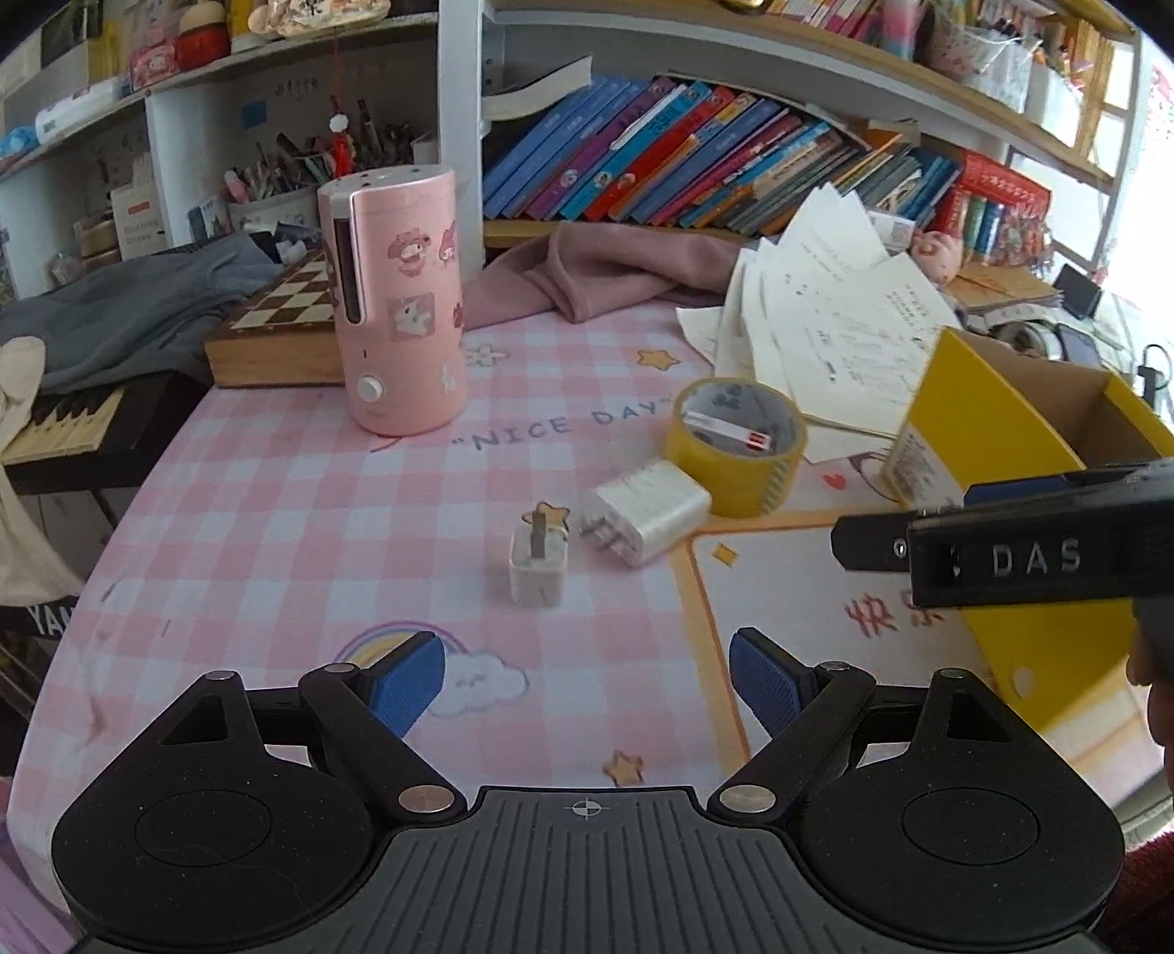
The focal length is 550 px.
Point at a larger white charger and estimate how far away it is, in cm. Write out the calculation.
Position in the image: (646, 511)
Opposite edges: (598, 539), (692, 479)
Size in the image = sqrt((692 - 598)**2 + (539 - 479)**2) = 112 px
Actual size ~ 6.0 cm
Depth = focal length * actual size / size in the image = 550 * 6.0 / 112 = 29.5 cm
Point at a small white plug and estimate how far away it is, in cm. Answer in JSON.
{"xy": [540, 569], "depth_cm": 24.1}
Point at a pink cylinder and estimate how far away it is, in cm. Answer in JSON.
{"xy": [397, 301], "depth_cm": 28.2}
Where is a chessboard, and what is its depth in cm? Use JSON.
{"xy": [279, 323], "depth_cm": 36.3}
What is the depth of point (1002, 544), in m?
0.088
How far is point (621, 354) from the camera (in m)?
0.442
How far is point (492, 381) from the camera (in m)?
0.400
